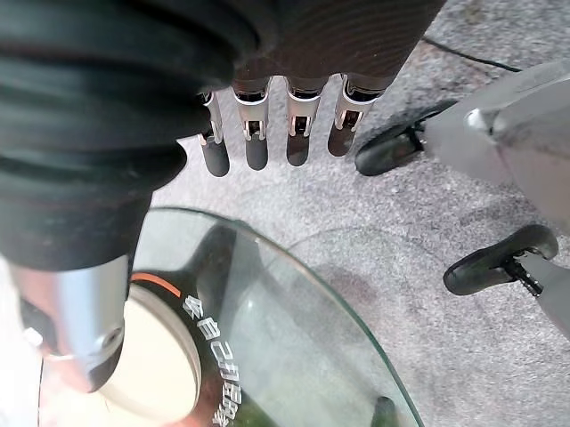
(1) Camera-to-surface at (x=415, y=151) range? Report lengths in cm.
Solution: approx. 49.4cm
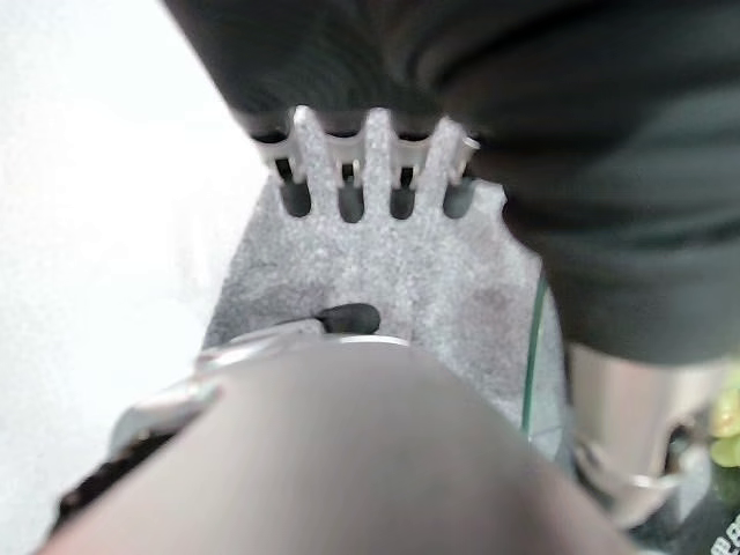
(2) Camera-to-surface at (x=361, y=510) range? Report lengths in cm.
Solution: approx. 8.7cm
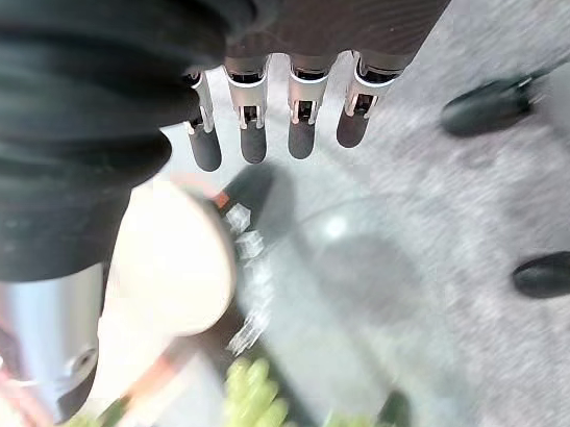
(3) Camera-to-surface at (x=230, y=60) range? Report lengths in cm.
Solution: approx. 11.0cm
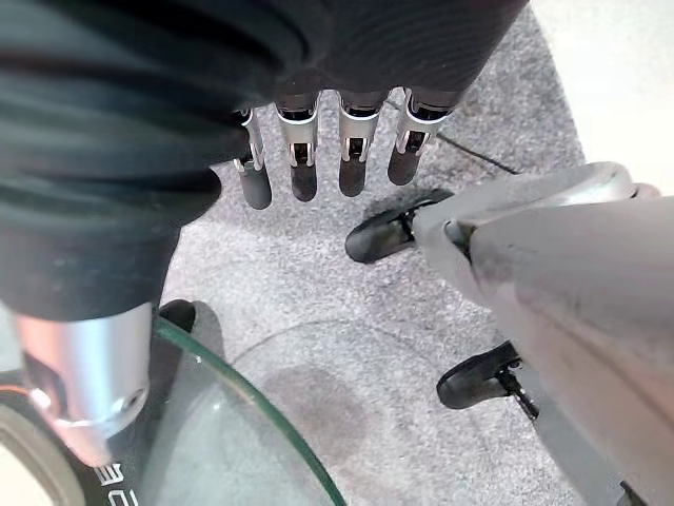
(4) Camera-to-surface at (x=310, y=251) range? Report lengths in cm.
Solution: approx. 58.3cm
